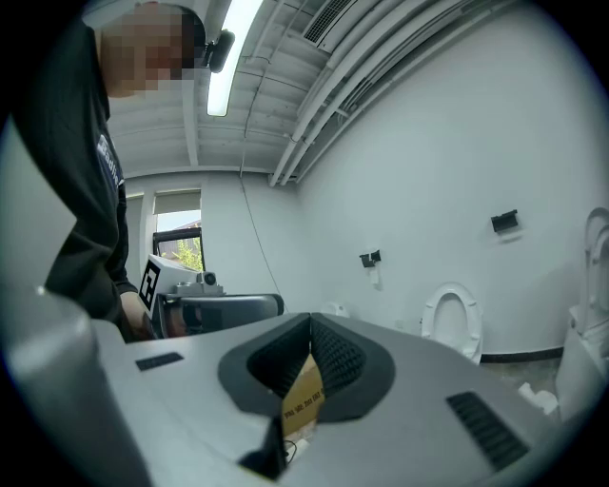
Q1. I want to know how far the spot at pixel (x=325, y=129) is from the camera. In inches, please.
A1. The spot at pixel (x=325, y=129) sits about 65.7 inches away.

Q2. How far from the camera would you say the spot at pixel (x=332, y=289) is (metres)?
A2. Maybe 1.845 metres.

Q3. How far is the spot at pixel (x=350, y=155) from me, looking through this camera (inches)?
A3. It's 55.2 inches away.

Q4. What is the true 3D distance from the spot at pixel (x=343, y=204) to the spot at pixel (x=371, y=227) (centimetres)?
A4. My estimate is 44.4 centimetres.

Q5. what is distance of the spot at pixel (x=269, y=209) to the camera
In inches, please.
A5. Roughly 81.0 inches.

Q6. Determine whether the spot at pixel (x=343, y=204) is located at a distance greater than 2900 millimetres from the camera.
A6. Nope.

